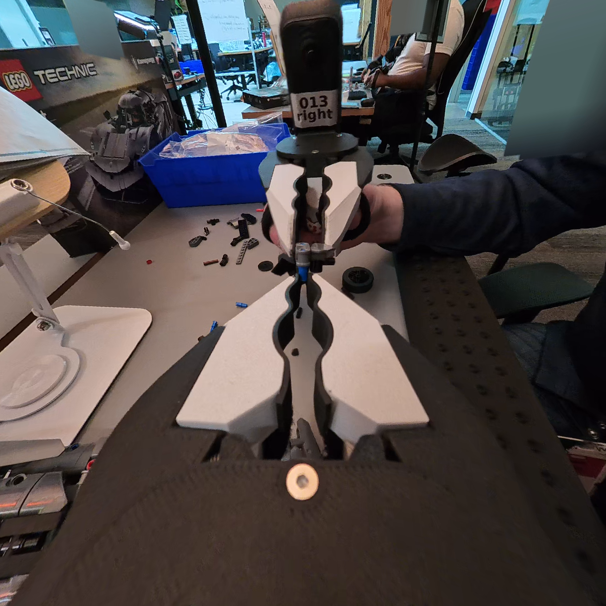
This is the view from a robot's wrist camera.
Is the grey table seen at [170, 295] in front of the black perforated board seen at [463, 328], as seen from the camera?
No
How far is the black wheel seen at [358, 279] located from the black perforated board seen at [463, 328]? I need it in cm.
13.9 cm
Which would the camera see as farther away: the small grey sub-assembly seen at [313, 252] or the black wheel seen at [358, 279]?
The black wheel
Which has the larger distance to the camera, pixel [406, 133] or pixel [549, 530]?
Pixel [406, 133]
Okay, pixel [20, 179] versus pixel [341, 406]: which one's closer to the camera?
Pixel [341, 406]
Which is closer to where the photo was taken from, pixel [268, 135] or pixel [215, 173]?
Pixel [215, 173]
